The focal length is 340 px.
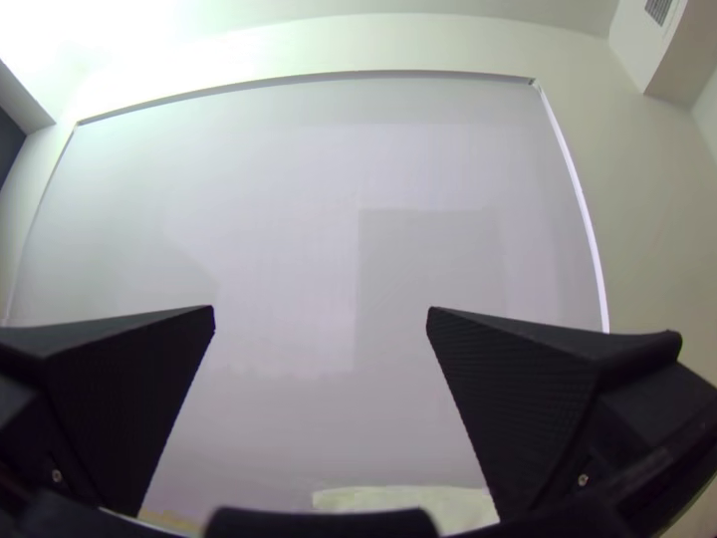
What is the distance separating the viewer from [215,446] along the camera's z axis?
636 mm

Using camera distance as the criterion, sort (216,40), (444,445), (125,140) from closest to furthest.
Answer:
(444,445) < (125,140) < (216,40)

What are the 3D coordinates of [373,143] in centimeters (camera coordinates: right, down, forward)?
(4.5, -32.9, 86.6)

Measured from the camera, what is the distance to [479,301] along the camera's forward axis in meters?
0.715

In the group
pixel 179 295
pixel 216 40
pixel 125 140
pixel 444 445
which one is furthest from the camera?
pixel 216 40

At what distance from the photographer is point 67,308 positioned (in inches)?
29.67

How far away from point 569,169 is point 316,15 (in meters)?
1.109

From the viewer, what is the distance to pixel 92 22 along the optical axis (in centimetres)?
95.2

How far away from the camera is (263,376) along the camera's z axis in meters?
0.687

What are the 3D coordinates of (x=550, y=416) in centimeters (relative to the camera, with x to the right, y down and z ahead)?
(3.7, 2.9, 5.4)

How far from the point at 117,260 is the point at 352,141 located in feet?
2.456

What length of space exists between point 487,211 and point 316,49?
82.0 centimetres

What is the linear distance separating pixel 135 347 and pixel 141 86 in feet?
5.008

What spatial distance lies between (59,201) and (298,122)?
0.970m

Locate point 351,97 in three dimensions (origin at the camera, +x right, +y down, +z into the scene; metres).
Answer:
(-0.014, -0.512, 0.935)

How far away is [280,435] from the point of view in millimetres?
645

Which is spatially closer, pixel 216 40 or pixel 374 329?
pixel 374 329

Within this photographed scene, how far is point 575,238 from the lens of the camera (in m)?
0.746

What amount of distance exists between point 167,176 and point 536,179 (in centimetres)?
105.3

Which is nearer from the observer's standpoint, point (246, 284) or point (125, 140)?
point (246, 284)

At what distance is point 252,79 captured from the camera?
0.994m

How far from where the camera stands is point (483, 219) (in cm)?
77.6
